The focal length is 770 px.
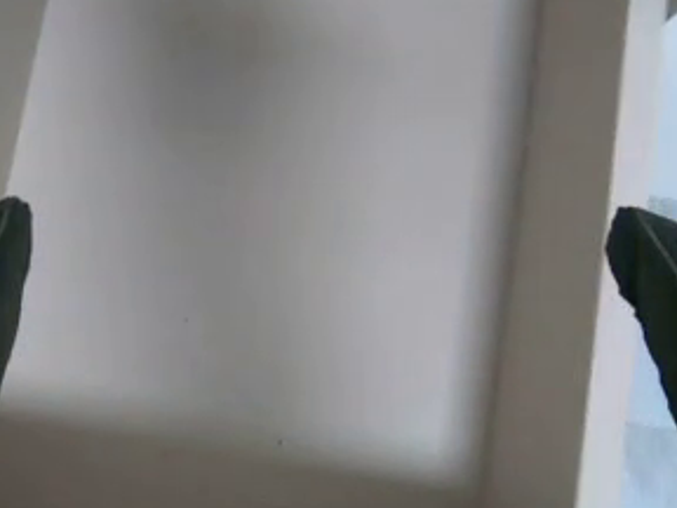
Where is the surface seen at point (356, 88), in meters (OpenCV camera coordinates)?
(0.010, -0.102, 0.475)

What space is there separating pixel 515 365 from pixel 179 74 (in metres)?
0.261

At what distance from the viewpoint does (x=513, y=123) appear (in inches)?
18.97

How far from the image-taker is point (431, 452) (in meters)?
0.469

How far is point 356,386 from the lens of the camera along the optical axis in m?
0.466

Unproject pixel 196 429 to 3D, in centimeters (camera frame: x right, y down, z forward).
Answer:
(-8.5, 10.5, 45.6)

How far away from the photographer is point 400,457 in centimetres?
46.7

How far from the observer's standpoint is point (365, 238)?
46.7 centimetres

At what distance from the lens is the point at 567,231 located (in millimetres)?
393

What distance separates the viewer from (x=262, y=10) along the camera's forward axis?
0.474 m

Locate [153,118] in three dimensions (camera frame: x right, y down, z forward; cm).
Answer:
(-11.2, -8.2, 45.9)

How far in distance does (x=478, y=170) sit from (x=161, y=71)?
0.663 ft

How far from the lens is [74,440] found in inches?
17.74

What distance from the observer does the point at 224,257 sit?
1.509 ft

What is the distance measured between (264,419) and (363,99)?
0.203 m

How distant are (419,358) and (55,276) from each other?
0.225m

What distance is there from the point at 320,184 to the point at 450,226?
3.22 inches

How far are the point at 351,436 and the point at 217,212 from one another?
156 mm
